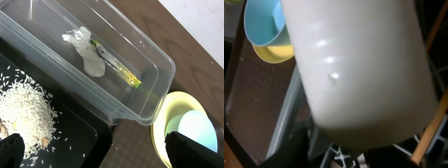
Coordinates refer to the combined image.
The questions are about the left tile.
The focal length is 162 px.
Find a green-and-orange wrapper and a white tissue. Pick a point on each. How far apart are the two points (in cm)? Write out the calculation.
Green-and-orange wrapper: pixel (119, 69), depth: about 31.4 cm
White tissue: pixel (90, 53), depth: about 29.7 cm
Difference across the image: about 6.3 cm
Depth difference = 31.4 - 29.7 = 1.7 cm
Distance = sqrt(difference across the image^2 + depth difference^2) = sqrt(6.3^2 + 1.7^2) = 6.5 cm
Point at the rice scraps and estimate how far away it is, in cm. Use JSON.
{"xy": [22, 114], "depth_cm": 26.2}
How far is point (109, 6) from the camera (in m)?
0.268
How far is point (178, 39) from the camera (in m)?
0.463
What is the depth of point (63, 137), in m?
0.281
